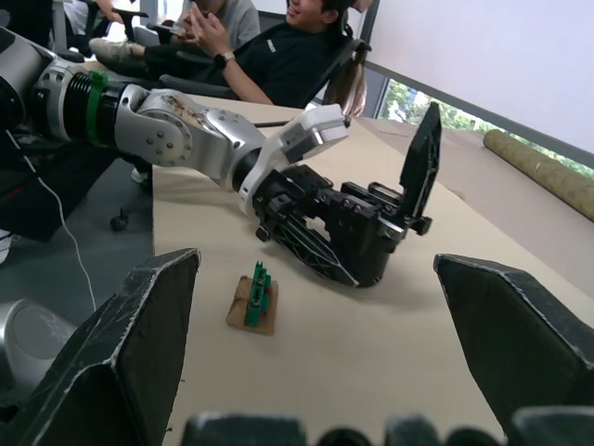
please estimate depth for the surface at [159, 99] 30.1 centimetres
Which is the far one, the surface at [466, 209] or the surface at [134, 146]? the surface at [466, 209]
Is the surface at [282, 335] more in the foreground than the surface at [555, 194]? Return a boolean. true
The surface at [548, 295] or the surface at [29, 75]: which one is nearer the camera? the surface at [548, 295]
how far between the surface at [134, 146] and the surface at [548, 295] 30.9 centimetres
